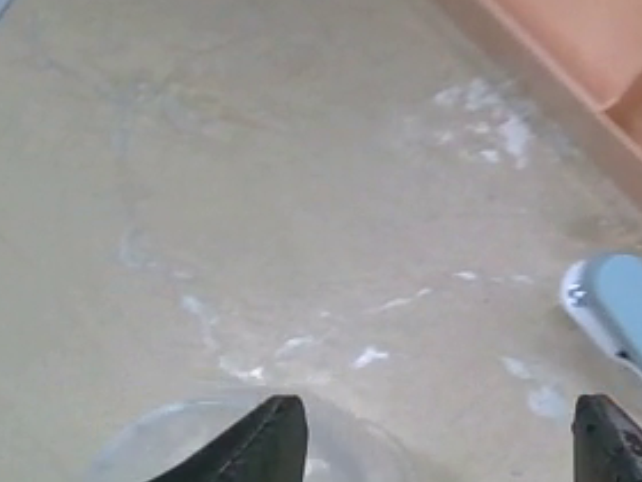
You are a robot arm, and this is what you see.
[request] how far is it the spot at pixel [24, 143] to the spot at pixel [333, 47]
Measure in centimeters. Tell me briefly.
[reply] roughly 13.7 centimeters
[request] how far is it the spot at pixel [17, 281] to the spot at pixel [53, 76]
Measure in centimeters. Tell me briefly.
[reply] roughly 9.0 centimeters
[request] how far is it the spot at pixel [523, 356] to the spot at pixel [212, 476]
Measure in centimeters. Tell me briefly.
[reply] roughly 25.9 centimeters
